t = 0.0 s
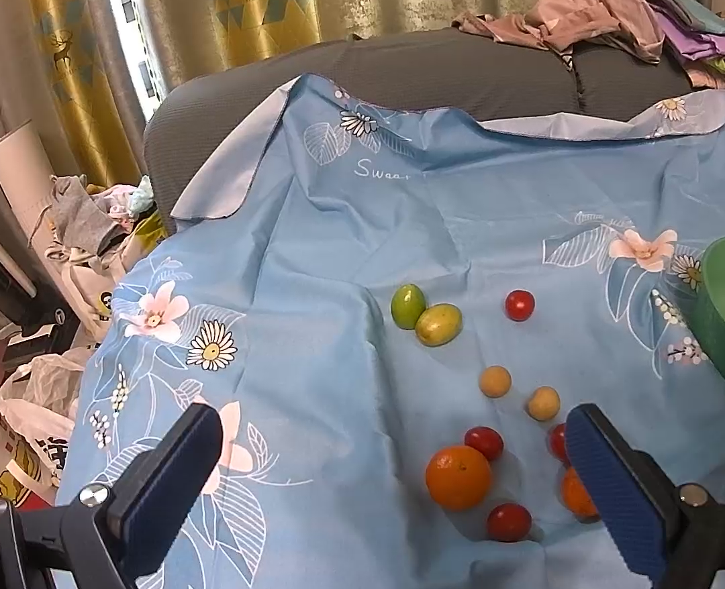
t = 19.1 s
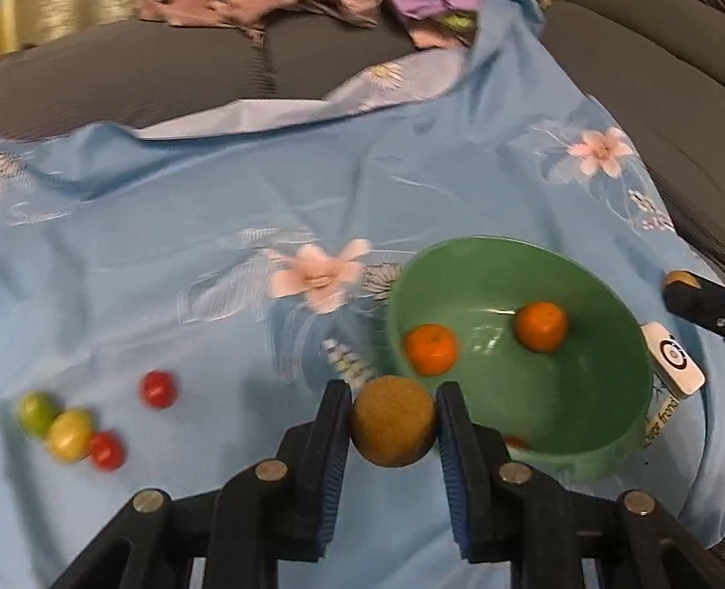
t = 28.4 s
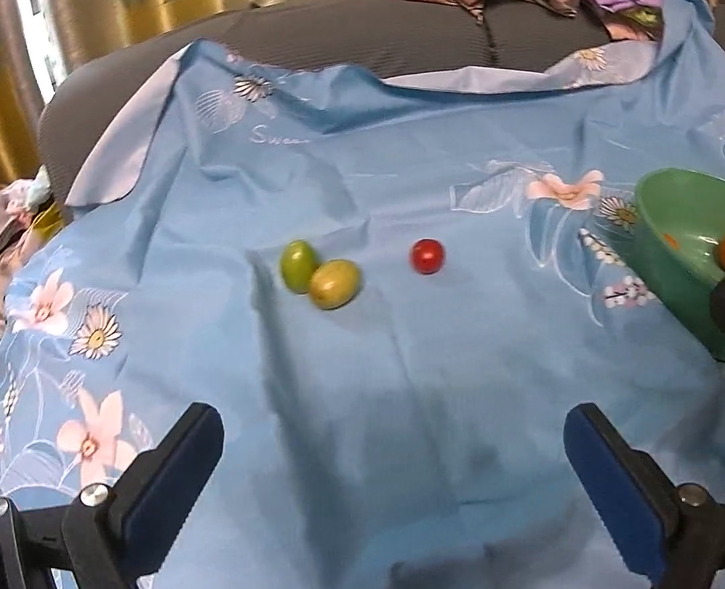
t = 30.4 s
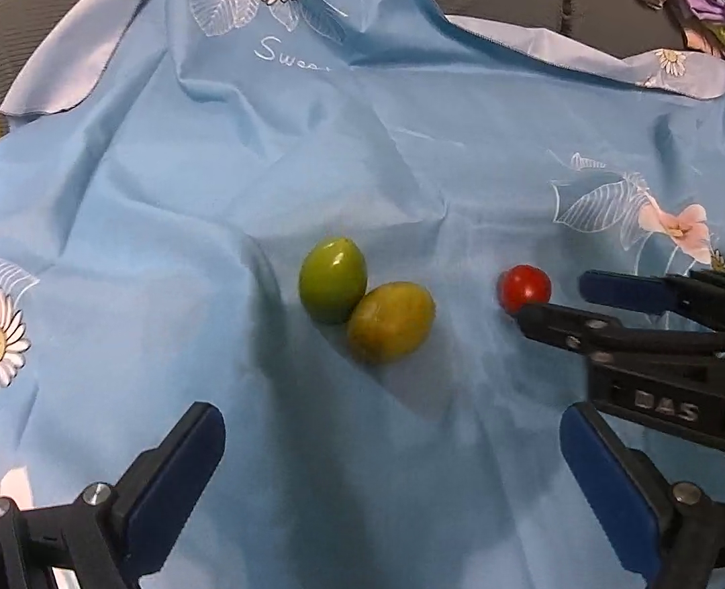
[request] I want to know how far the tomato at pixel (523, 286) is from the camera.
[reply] Around 21.0 cm.
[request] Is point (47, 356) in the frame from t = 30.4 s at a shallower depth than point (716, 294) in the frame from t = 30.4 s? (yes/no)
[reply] No.
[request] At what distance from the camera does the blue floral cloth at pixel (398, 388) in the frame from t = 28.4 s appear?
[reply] Around 27.2 cm.
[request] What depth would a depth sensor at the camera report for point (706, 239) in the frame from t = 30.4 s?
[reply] Around 23.4 cm.
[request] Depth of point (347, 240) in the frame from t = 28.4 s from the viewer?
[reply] Around 35.9 cm.
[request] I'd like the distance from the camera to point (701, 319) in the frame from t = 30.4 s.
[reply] Around 14.7 cm.
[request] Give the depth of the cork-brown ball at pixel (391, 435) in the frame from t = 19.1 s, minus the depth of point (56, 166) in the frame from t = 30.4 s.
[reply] -12.9 cm.
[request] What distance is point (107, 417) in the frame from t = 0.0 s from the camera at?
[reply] Around 35.5 cm.
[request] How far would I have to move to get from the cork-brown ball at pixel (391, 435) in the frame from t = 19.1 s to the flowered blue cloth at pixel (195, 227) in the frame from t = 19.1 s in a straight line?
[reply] Around 38.6 cm.
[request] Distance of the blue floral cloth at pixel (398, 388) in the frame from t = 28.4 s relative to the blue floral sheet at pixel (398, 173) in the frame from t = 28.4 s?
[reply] Around 27.3 cm.
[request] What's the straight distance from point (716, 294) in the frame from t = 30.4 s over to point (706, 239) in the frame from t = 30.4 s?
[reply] Around 14.9 cm.
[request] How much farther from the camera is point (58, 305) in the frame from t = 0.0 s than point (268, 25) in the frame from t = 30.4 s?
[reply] 73.1 cm.
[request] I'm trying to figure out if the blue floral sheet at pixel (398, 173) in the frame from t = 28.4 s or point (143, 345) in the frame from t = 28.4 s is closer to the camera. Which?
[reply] Point (143, 345) in the frame from t = 28.4 s.
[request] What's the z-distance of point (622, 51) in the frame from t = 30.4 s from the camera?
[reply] Around 44.2 cm.
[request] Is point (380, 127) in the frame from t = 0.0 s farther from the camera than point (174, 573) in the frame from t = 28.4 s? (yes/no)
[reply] Yes.
